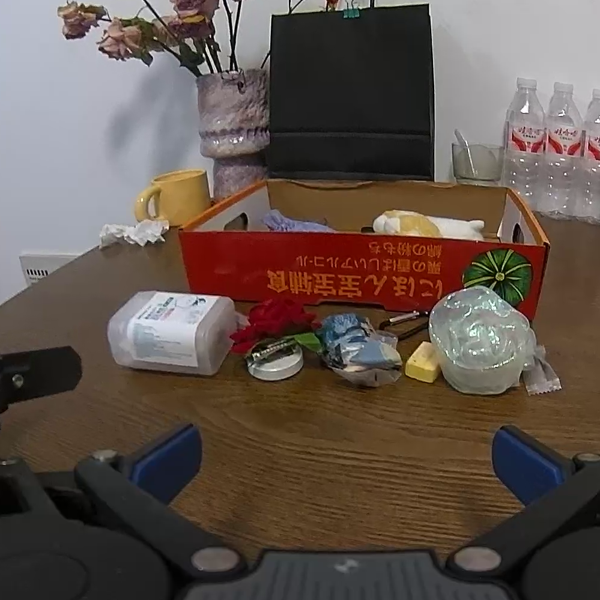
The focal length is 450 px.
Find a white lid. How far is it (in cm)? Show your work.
Position in the image: (281, 367)
Endpoints: (252, 376), (303, 358)
Apparent size = sqrt((303 - 252)**2 + (376 - 358)**2) = 54 px
Physical size ~ 3.8 cm
Distance from the camera = focal length * physical size / apparent size = 450 * 3.8 / 54 = 31.7 cm
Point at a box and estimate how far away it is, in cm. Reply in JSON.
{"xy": [232, 256], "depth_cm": 39.3}
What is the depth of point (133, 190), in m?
0.921
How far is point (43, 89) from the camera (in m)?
0.848
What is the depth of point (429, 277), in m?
0.367
